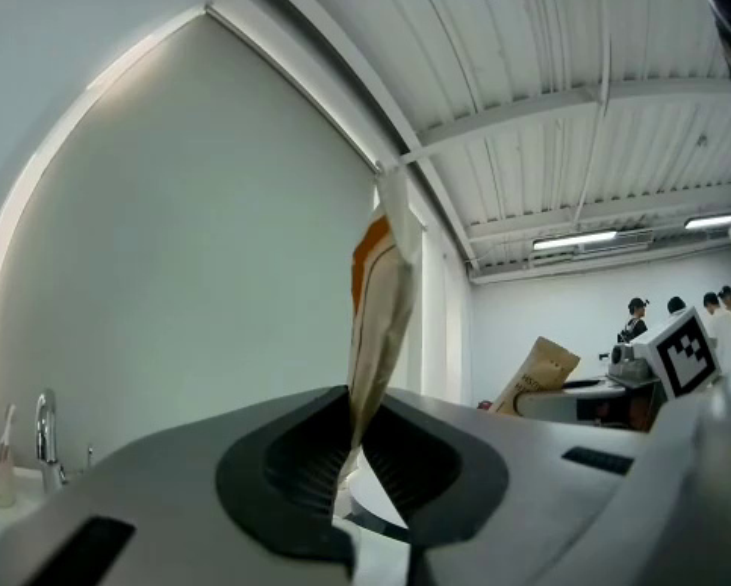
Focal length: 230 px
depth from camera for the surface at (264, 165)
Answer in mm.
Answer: 872 mm
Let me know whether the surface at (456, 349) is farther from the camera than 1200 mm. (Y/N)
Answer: Y
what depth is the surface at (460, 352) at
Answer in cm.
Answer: 296.1 cm
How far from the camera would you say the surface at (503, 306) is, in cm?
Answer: 403.6 cm
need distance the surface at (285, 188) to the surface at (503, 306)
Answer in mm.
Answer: 4363 mm
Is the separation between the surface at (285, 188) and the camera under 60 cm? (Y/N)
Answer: N
